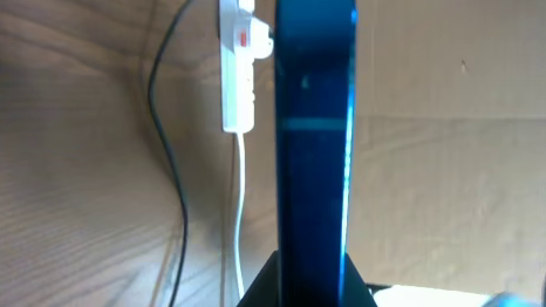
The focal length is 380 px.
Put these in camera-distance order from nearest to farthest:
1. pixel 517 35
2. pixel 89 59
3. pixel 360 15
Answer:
1. pixel 89 59
2. pixel 517 35
3. pixel 360 15

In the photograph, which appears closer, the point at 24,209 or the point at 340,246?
the point at 340,246

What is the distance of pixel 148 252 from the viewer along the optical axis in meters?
0.391

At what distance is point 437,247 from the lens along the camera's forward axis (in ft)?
2.827

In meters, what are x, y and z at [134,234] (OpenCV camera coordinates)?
(-0.127, 0.075, 0.371)

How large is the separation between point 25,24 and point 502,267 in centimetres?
94.0

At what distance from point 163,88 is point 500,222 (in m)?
0.768

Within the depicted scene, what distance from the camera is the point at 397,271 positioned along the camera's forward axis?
0.905 meters

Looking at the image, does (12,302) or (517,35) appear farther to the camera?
(517,35)

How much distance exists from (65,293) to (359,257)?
29.33 inches

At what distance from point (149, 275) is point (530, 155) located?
2.530 feet

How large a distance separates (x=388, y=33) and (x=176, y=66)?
581 millimetres

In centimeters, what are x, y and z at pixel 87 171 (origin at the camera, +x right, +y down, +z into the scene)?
(-14.4, 1.4, 31.5)

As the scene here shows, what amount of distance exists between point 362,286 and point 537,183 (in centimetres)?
88.2

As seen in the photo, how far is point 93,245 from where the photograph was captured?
0.325m

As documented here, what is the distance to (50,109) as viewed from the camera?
11.08 inches

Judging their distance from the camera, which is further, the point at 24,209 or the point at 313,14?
the point at 24,209

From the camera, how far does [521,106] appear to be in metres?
0.750

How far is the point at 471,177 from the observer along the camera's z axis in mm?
810

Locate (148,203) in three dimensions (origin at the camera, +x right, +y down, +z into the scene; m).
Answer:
(-0.119, 0.048, 0.386)

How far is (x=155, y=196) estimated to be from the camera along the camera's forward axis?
1.305 feet

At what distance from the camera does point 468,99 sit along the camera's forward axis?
78.9 cm

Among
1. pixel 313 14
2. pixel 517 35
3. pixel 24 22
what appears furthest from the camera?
pixel 517 35
